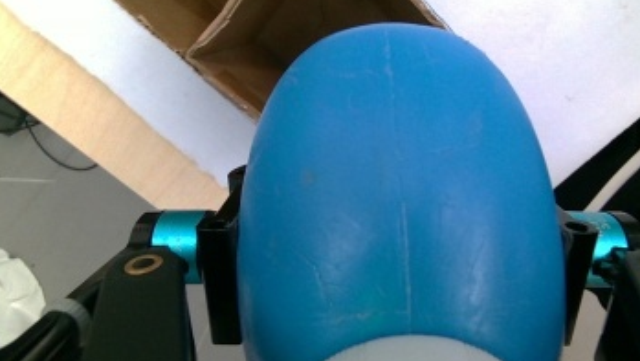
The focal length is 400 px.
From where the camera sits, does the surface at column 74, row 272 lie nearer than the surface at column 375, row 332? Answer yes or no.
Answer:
no
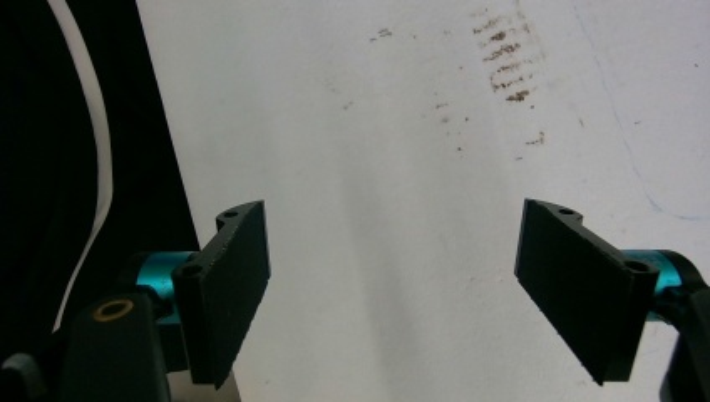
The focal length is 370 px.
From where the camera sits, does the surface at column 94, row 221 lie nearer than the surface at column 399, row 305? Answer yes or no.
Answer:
no
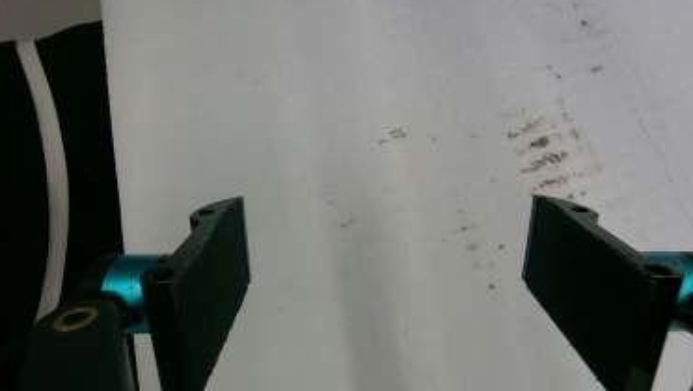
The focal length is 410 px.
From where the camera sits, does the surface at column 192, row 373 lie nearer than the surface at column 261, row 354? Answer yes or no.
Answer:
yes
